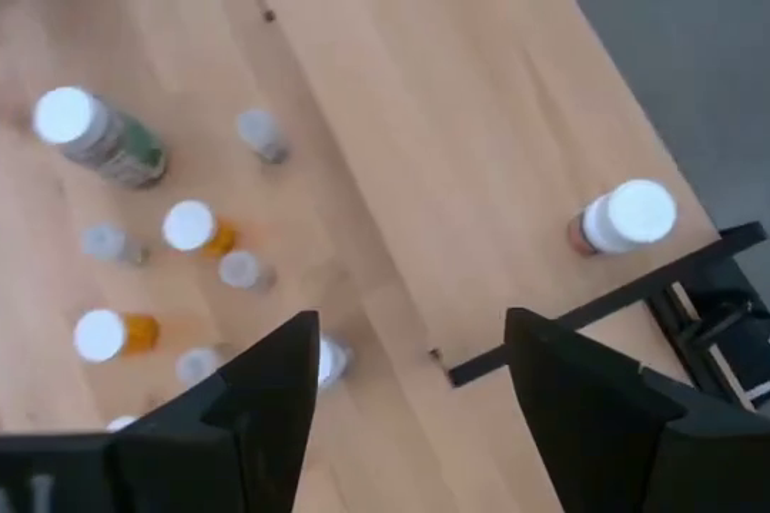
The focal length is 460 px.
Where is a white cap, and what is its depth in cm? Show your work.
Position in the image: (100, 332)
Endpoints: (74, 335), (126, 335)
Size in pixels = 126 - 74 = 52 px
Real size ~ 4.5 cm
Depth = focal length * real size / size in pixels = 460 * 4.5 / 52 = 39.8 cm
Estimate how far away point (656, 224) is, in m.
0.22
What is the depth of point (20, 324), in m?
0.47
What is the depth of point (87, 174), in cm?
48.6
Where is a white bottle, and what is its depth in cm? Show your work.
Position in the image: (100, 137)
Endpoints: (84, 166), (116, 110)
Size in pixels = sqrt((116 - 84)**2 + (166 - 110)**2) = 64 px
Real size ~ 5.6 cm
Depth = focal length * real size / size in pixels = 460 * 5.6 / 64 = 40.2 cm
